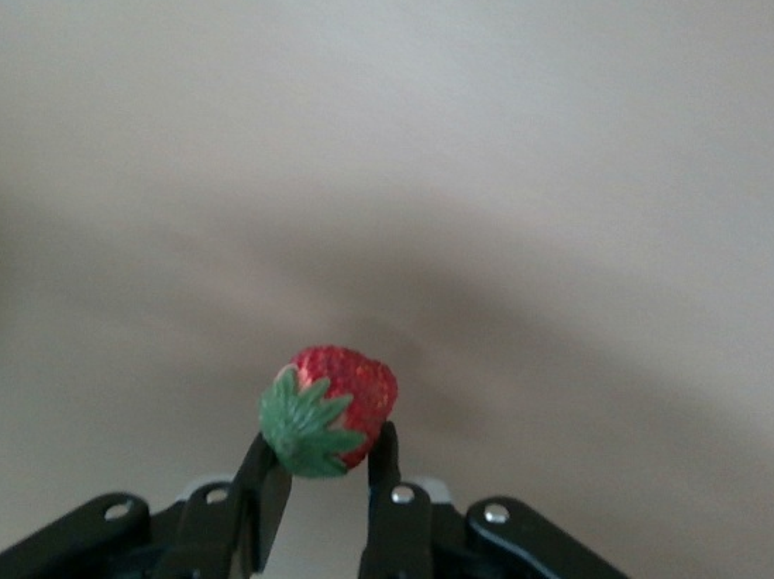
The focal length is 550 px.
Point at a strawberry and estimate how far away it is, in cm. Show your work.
Pixel: (324, 409)
Edges: (292, 472), (353, 350)
Apparent size = √((353 - 292)² + (472 - 350)²) = 136 px
Real size ≈ 3.5 cm
Depth = focal length × real size / apparent size = 550 × 3.5 / 136 = 14.2 cm
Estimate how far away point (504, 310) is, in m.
0.225
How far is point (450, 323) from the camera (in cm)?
22.9
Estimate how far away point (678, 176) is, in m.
0.208
